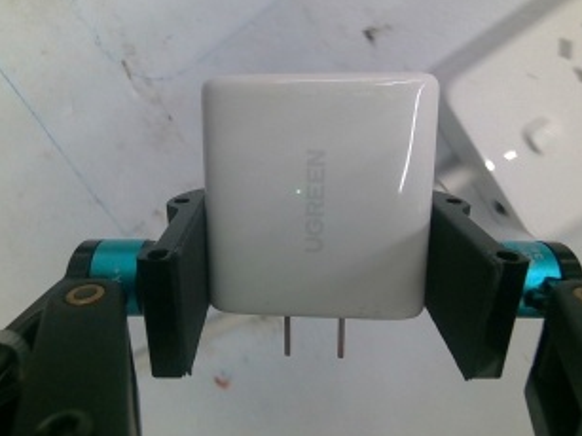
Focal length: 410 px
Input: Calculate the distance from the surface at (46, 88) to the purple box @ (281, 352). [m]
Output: I don't see a purple box.
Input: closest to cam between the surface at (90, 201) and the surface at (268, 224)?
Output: The surface at (268, 224), it seems.
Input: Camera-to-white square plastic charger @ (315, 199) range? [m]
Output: Looks like 0.089m.
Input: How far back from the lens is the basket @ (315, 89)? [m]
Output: I don't see any basket in this image.
